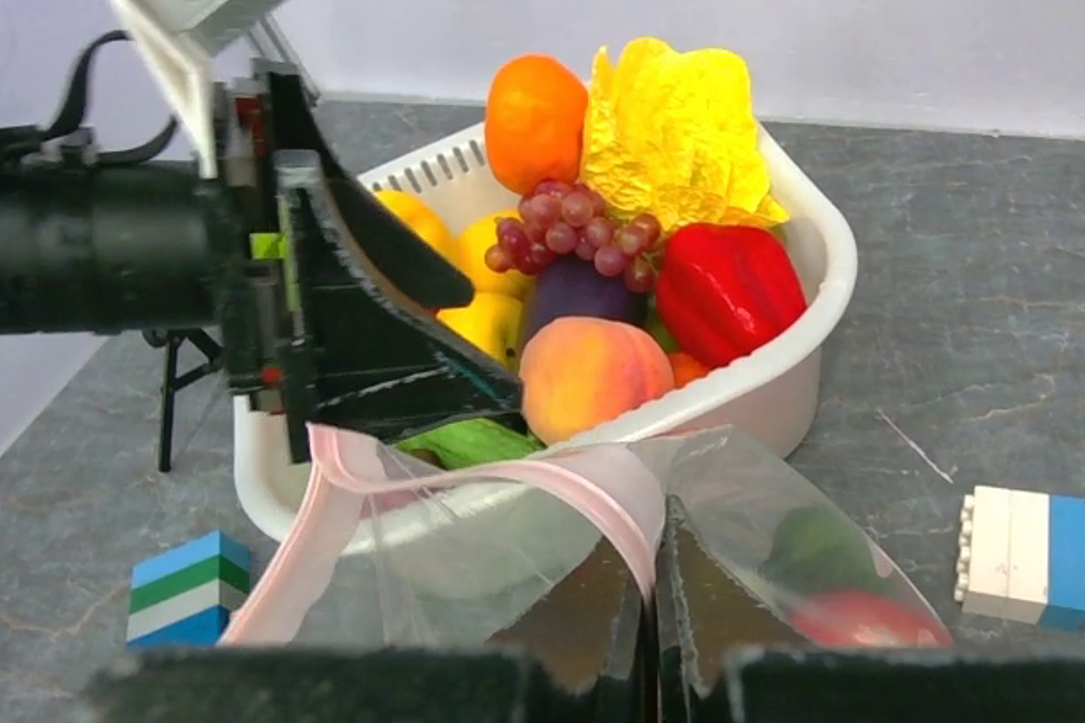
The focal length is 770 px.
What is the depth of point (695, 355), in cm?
43.1
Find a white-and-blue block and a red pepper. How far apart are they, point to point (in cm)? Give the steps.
White-and-blue block: pixel (1021, 549), depth: about 40.4 cm
Red pepper: pixel (727, 282), depth: about 39.7 cm
Difference in the image plane: about 20.9 cm
Depth difference = 40.4 - 39.7 = 0.7 cm
Total distance = sqrt(difference in the image plane^2 + depth difference^2) = sqrt(20.9^2 + 0.7^2) = 20.9 cm
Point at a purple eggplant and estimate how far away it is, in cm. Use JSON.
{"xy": [576, 291], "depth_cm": 45.4}
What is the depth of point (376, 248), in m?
0.34
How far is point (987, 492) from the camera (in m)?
0.42
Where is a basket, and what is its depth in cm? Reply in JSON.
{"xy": [754, 394], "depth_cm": 39.0}
